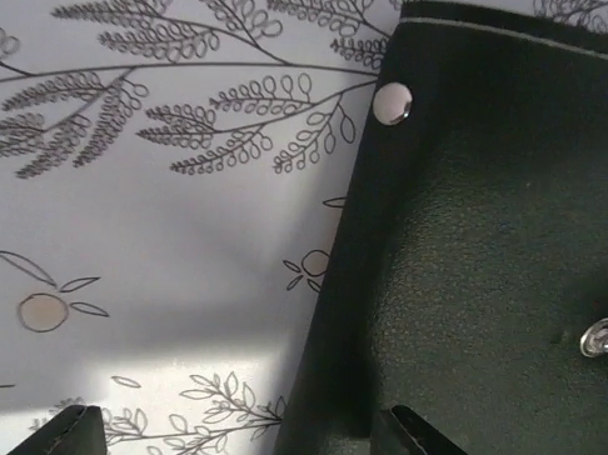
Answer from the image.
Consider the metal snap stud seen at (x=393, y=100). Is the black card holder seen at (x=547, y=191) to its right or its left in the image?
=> Right
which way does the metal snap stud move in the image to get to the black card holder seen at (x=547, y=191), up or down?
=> Down
